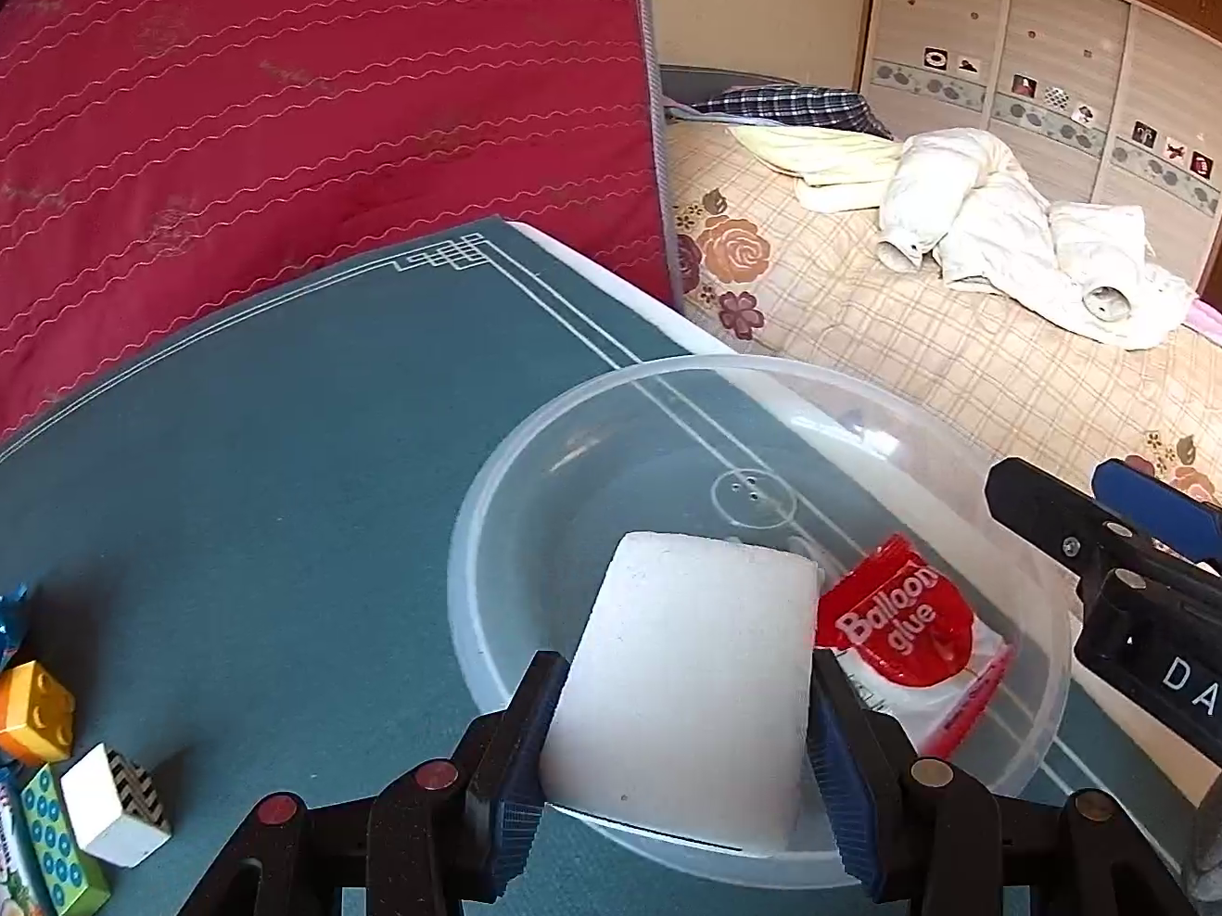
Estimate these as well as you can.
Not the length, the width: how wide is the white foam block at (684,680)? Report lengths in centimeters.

4.3

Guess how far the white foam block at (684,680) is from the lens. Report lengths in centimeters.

9.9

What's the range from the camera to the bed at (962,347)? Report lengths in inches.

31.2

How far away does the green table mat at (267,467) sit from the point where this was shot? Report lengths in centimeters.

23.3

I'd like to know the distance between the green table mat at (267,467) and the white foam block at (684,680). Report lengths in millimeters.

257

